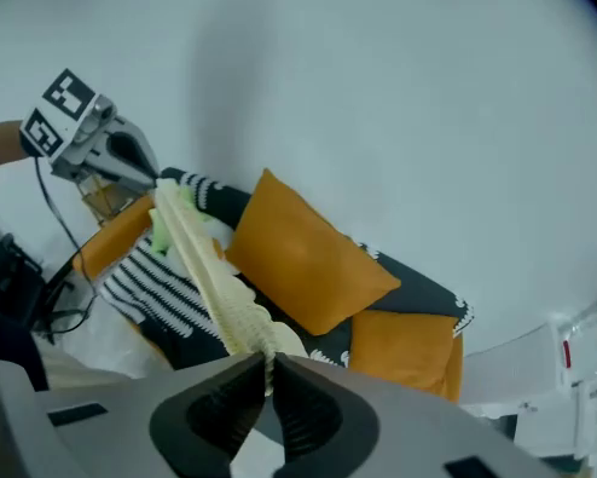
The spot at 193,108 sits 0.600 meters from the camera.
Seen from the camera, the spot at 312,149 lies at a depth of 0.569 meters.
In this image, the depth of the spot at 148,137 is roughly 0.778 meters.
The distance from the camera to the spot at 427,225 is 0.555 meters.
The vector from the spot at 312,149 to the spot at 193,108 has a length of 0.520 meters.
